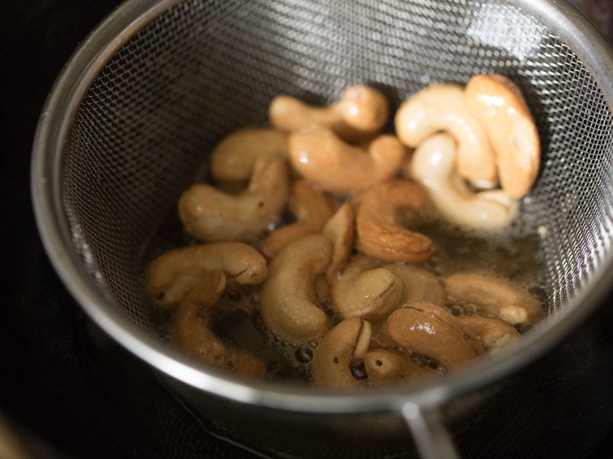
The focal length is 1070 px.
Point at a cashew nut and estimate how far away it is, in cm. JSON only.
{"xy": [507, 131], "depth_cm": 22.3}
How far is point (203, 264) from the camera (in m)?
0.218
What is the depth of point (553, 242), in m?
0.229
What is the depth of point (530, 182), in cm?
22.9
